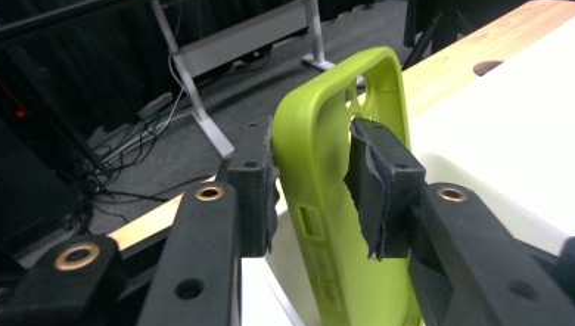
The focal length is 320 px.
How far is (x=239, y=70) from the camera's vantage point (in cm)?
205.7

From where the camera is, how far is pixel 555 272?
6.4 centimetres

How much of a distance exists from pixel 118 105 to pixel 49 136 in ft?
2.027

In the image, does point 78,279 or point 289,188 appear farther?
point 289,188

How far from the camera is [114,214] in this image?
1.332 m

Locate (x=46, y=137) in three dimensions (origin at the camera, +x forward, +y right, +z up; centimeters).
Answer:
(117.3, -88.3, 9.2)

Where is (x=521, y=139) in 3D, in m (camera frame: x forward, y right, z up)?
(0.275, 0.204, 0.021)

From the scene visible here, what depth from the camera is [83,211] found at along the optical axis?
131.8 cm

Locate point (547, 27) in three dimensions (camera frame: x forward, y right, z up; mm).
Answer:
(443, 369, 193)

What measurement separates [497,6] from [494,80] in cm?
119.5

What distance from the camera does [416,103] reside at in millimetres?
367

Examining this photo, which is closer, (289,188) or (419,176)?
(419,176)

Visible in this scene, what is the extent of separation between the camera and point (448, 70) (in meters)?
0.410

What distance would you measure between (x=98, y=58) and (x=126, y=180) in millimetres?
651

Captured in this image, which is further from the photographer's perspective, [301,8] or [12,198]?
[301,8]

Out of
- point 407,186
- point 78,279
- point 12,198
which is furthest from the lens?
point 12,198

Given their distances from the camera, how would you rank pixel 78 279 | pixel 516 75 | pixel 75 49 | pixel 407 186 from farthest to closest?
1. pixel 75 49
2. pixel 516 75
3. pixel 407 186
4. pixel 78 279

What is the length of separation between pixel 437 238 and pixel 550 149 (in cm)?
26.8

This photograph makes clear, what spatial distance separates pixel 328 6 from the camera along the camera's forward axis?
2.190 m

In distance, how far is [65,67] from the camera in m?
1.512

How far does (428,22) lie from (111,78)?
158.3 cm

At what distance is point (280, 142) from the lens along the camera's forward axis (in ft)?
0.323

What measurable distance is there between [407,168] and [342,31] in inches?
90.05
